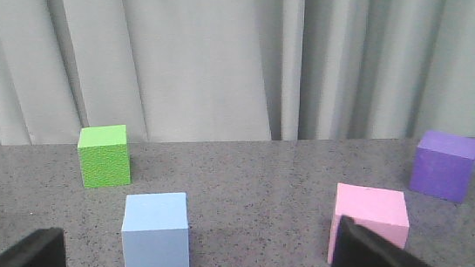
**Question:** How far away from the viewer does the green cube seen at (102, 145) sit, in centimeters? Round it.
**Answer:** 54 cm

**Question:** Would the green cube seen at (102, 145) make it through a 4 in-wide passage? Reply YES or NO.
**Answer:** YES

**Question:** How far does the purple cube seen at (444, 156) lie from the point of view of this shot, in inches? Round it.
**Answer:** 20 in

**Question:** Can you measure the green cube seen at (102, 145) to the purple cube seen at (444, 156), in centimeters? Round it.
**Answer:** 41 cm

